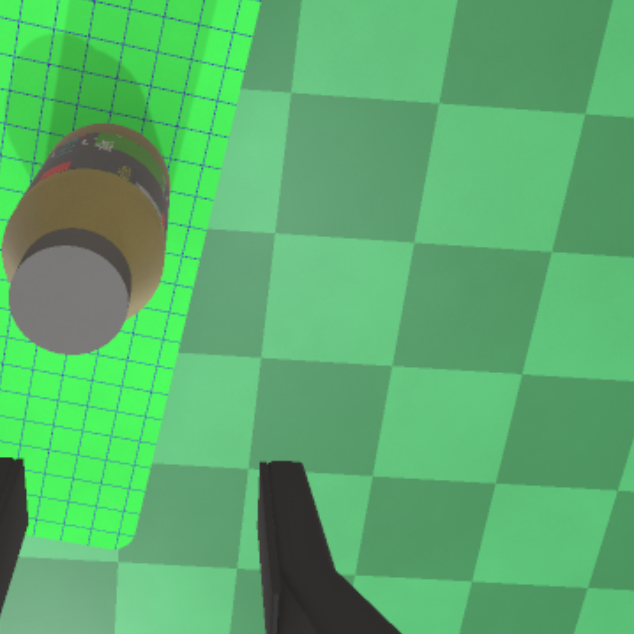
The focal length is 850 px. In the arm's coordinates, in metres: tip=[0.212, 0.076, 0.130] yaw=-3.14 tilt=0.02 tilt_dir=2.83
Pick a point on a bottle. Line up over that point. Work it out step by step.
Bottle: pixel (87, 239)
Where the gripper would land: (163, 253)
Gap right in the image ≈ -0.018 m
Gap up in the image ≈ 0.013 m
Image right, in the arm's axes = (cos(yaw), sin(yaw)) = (cos(-3.14), sin(-3.14)) = (-1.000, -0.002)
Image up, in the arm's axes = (-sin(yaw), cos(yaw)) = (0.002, -1.000)
Move = gap right × image right + gap up × image up = -0.018 × (-1.000, -0.002) + 0.013 × (0.002, -1.000) = (0.018, -0.013) m
Goal = tip + move = (0.212, 0.076) + (0.018, -0.013) = (0.230, 0.063) m
Length of the move = √(0.018² + (-0.013)²) = 0.022 m
Lined up to begin with (within 0.02 m)? 0.022 ≥ 0.02, so no
